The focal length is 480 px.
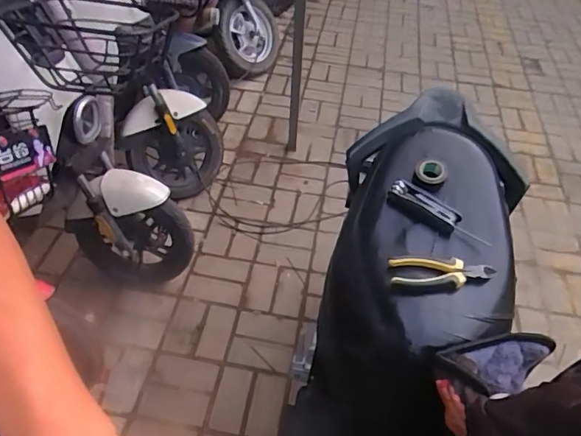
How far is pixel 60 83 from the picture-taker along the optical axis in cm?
111.0

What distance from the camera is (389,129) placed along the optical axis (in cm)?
91.9

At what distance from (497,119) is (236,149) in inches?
54.34

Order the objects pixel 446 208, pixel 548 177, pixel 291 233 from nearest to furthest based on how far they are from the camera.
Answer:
pixel 446 208 → pixel 291 233 → pixel 548 177

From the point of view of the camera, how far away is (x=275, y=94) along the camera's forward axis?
2.439m

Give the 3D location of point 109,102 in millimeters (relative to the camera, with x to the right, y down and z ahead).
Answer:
(-521, -332, 1398)

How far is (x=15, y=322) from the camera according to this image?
1.003 ft

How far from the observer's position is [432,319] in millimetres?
665

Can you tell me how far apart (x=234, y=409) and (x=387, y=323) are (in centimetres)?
78.0

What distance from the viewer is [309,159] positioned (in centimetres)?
207.7

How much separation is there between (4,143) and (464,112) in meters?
0.881

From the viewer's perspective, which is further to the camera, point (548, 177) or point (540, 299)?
point (548, 177)

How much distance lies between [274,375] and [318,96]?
5.110 feet

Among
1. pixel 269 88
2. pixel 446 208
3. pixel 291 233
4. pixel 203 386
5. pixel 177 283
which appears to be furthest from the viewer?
pixel 269 88

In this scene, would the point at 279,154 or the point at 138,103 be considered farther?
the point at 279,154

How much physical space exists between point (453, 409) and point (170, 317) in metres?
1.112

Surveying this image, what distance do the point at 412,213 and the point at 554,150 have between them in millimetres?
1791

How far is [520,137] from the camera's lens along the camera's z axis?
2.331m

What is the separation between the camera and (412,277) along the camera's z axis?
0.686 m

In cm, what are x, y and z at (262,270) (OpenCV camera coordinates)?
(-9.4, 18.4, 164.2)

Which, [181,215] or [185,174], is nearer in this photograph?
[181,215]

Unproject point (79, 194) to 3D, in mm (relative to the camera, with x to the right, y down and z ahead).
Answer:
(-571, -63, 1303)

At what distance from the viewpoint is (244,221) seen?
70.61 inches
